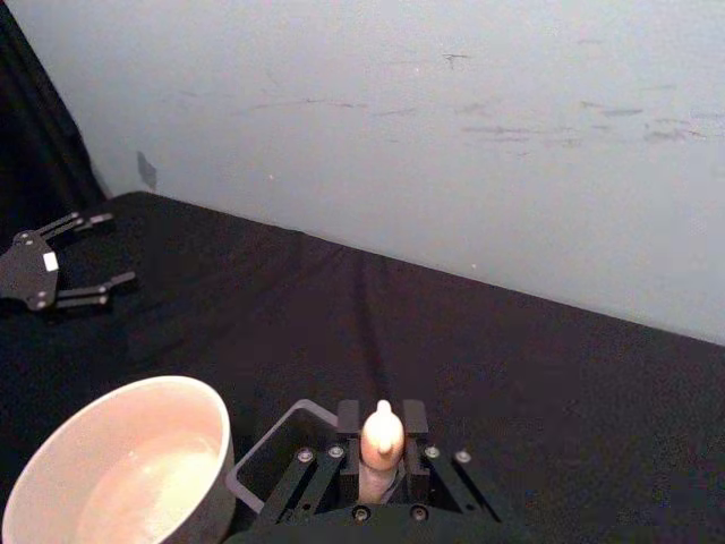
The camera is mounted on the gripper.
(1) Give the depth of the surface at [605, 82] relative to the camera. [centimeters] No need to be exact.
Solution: Maybe 31 cm.
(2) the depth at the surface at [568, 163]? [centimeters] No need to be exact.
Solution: Approximately 36 cm.
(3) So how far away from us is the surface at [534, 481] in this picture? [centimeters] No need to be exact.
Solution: 29 cm or so.
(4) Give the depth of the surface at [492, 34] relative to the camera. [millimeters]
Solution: Its depth is about 337 mm.
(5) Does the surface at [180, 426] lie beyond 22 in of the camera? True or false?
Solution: False.
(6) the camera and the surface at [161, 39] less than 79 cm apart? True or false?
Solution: True.
